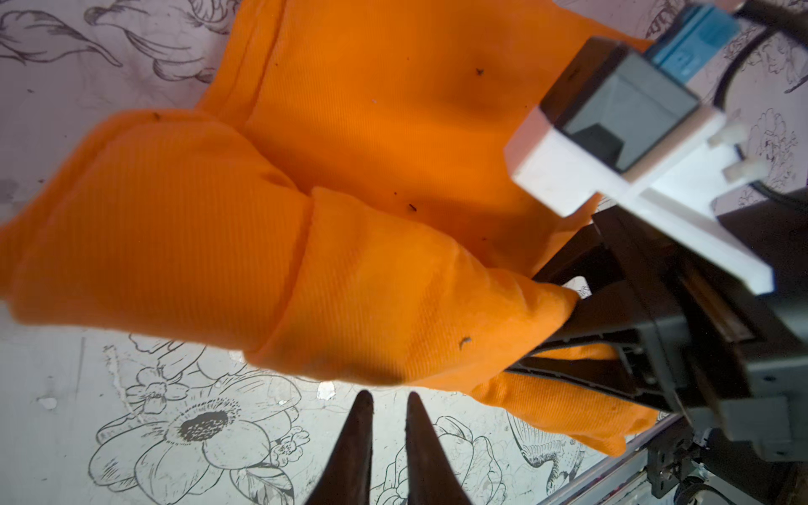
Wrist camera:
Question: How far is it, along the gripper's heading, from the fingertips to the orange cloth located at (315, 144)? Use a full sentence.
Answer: To be level with the orange cloth, the gripper must still advance 0.086 m.

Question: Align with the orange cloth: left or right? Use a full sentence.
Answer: Aligning the TCP with the orange cloth requires a shift to the left.

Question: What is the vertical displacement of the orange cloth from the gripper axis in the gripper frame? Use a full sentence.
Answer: In the gripper's frame, the orange cloth sits relative to its pointing line, up or down, at 0.067 m up.

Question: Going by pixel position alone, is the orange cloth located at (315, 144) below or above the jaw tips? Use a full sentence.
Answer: In the shot, the orange cloth located at (315, 144) is above the jaw tips.

